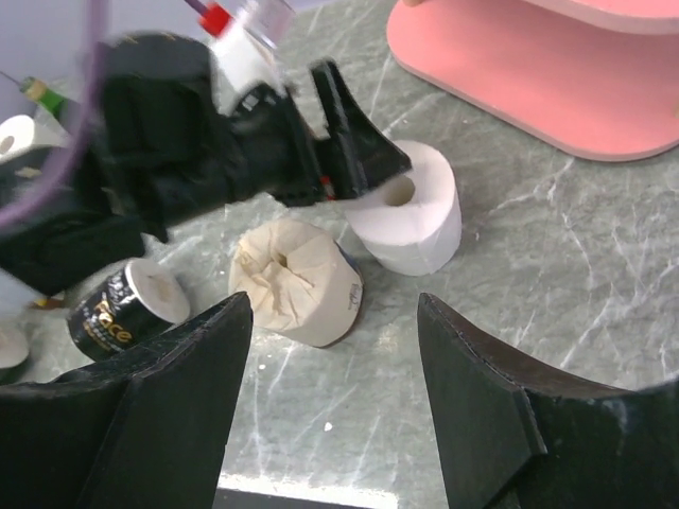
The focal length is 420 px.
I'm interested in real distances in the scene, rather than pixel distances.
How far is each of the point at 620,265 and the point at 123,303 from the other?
52.9 centimetres

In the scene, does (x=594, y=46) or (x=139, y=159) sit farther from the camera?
(x=594, y=46)

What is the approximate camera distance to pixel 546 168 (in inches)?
18.21

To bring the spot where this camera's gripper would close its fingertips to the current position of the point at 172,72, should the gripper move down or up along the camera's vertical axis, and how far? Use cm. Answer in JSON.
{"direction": "up", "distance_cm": 11.4}

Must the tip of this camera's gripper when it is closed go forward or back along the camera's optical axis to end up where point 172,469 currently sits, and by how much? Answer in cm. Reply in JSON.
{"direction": "back", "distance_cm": 6.4}

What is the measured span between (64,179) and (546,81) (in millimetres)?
474

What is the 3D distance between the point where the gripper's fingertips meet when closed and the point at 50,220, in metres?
0.173

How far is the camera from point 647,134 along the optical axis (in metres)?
0.411

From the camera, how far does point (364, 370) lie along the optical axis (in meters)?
0.453

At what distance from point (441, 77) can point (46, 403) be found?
21.35 inches

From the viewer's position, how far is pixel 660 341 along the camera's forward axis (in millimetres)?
376

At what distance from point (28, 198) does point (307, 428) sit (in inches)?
13.51

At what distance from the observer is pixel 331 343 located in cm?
47.6

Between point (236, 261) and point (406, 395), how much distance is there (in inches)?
8.70

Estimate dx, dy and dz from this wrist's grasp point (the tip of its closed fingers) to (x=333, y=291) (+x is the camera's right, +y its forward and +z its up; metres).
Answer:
(-0.008, 0.244, -0.018)

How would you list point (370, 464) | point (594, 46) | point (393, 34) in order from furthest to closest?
point (393, 34), point (594, 46), point (370, 464)

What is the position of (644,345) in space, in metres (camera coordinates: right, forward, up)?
(0.273, 0.379, -0.085)

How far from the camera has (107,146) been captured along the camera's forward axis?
0.227 meters

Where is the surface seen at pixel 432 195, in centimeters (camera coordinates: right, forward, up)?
(7.8, 38.5, 5.2)

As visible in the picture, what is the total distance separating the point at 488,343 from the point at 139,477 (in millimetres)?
76

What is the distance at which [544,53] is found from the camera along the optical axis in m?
0.477

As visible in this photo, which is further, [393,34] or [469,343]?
[393,34]

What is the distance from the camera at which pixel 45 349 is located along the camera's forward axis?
61.8cm

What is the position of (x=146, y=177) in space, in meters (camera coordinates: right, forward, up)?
(-0.124, 0.257, 0.046)

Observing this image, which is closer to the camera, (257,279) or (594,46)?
(257,279)

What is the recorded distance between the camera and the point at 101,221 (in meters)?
0.238

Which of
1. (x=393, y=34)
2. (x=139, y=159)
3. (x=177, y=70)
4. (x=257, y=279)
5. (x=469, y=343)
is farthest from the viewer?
(x=393, y=34)
